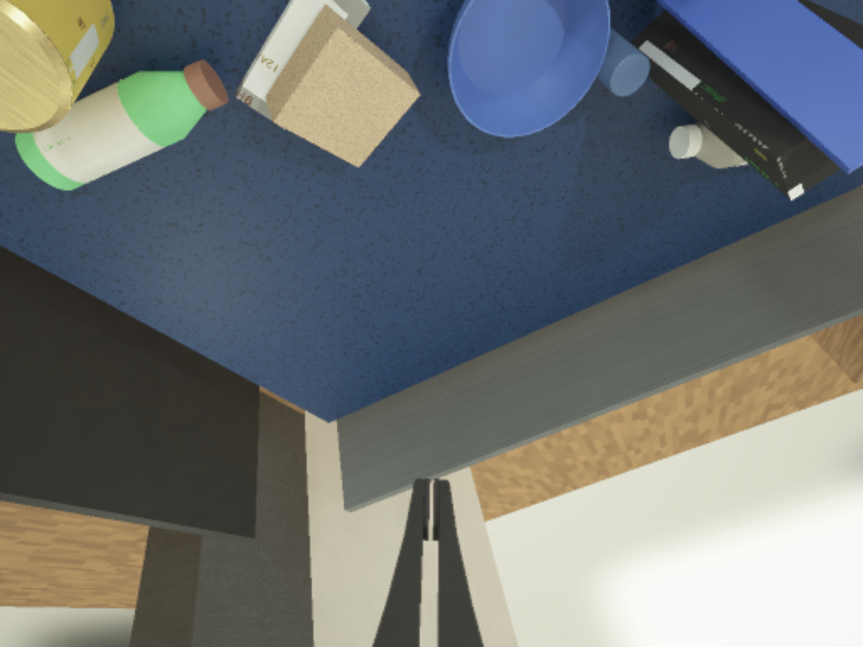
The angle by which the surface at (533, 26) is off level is 0°.
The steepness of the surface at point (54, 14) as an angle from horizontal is 90°.
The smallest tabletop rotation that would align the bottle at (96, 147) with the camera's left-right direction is 18°.
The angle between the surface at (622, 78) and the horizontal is 1°.
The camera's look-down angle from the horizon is 38°.
